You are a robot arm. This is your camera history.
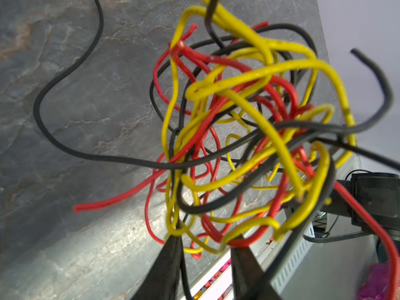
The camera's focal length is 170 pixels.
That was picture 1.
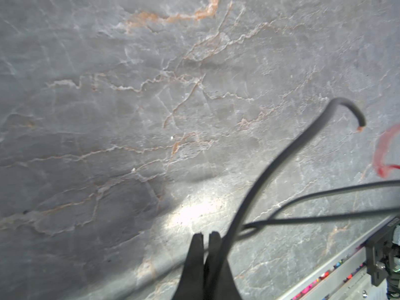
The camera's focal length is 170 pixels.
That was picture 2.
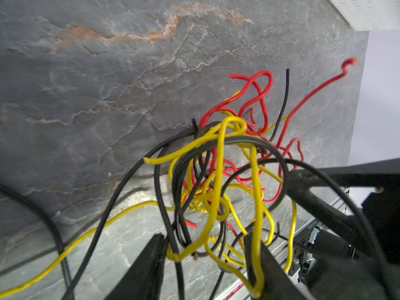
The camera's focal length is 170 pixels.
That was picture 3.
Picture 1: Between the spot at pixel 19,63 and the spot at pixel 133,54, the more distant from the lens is the spot at pixel 133,54.
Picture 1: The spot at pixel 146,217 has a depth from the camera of 17.6 centimeters.
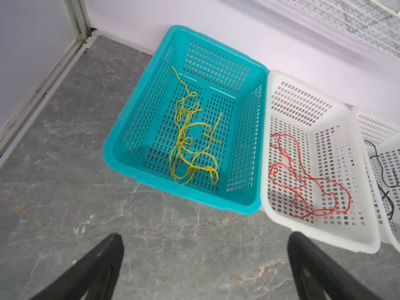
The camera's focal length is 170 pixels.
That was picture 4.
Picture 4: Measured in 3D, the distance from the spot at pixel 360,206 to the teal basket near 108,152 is 49.7 centimeters.
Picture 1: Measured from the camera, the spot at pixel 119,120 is 16.8 centimeters away.
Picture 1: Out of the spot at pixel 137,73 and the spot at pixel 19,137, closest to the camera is the spot at pixel 19,137.
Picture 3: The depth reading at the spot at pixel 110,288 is 13.0 centimeters.
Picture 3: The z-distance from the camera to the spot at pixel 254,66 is 19.0 centimeters.
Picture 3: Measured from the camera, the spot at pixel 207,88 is 15.6 centimeters away.
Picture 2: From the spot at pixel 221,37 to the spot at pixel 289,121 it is 10.7 centimeters.
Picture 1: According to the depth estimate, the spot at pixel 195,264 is 20.4 centimeters from the camera.
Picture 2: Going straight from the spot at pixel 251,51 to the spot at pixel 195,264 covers 16.7 centimeters.
